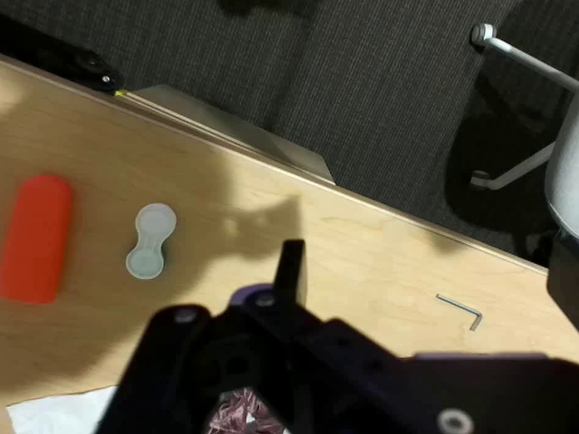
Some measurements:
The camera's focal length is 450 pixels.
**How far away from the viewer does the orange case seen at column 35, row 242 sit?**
Close to 0.353 metres.

